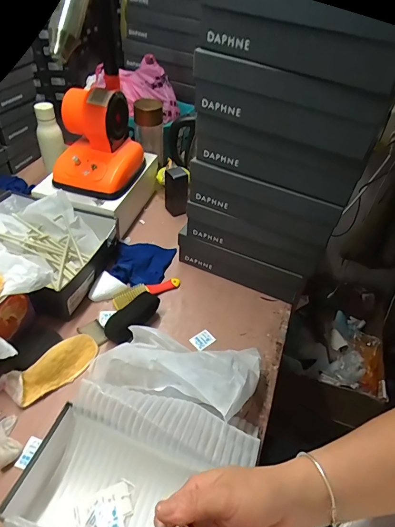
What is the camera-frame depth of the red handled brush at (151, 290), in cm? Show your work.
Edge pixels: (112, 304), (179, 279)
True size across the line of sight: about 15.9 cm
Apparent size = sqrt((179 - 112)^2 + (304 - 279)^2) = 72 px
Focal length: about 350 px
Depth = focal length * true size / apparent size = 350 * 15.9 / 72 = 77.3 cm
